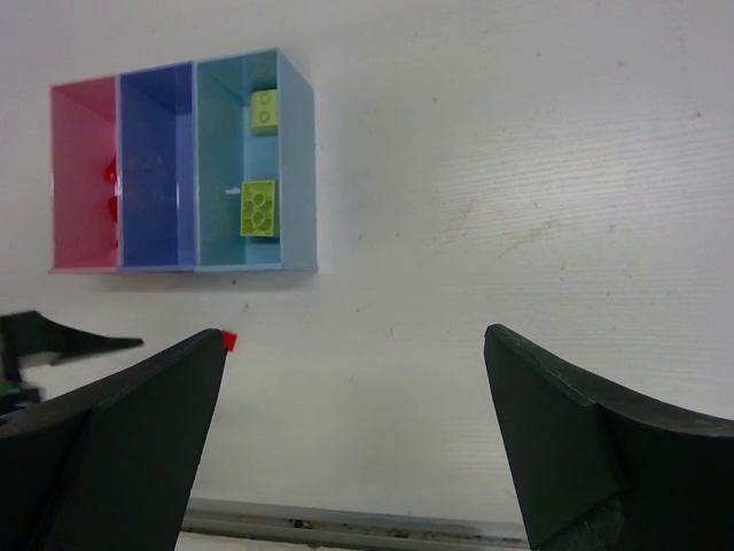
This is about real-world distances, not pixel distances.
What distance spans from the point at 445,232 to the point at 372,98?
0.434 ft

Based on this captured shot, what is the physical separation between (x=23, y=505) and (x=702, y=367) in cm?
39.0

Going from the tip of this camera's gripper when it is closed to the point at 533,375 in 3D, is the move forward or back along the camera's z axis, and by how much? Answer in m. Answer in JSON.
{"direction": "back", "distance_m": 0.046}

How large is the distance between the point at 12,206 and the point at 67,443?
0.559 m

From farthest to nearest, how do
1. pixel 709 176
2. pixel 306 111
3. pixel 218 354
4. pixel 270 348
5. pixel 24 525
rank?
pixel 270 348 > pixel 306 111 > pixel 709 176 > pixel 218 354 > pixel 24 525

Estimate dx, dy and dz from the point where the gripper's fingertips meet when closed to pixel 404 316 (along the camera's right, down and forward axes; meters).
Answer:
(0.035, 0.012, 0.231)

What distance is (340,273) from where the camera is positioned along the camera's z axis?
1.296ft

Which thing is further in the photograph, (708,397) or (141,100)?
(141,100)

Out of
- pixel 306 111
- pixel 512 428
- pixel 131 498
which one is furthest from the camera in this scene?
pixel 306 111

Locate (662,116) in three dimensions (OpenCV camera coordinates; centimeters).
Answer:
(21.5, -11.9, 32.9)

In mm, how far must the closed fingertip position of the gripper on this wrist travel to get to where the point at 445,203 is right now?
245

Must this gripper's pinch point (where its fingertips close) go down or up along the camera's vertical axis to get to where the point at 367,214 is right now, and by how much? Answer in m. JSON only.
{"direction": "up", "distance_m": 0.075}

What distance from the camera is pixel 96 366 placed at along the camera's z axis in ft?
1.529

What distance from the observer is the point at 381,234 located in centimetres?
38.5

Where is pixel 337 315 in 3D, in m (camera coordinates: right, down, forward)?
(-0.027, 0.032, 0.396)

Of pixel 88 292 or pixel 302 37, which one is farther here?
pixel 88 292

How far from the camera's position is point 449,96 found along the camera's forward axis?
1.214 feet

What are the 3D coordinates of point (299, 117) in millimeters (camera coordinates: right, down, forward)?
(-56, -130, 366)

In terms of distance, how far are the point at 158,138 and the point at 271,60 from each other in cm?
13.6

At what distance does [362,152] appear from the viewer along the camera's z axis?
1.278 ft

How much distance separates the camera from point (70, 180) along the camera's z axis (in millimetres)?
403

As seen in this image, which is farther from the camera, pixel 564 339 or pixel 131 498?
pixel 564 339

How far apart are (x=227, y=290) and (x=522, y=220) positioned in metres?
0.268

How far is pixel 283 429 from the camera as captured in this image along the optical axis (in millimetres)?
410

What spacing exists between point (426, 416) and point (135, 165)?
12.73 inches

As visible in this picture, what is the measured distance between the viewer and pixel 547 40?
13.77 inches

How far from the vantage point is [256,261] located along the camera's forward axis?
412 mm
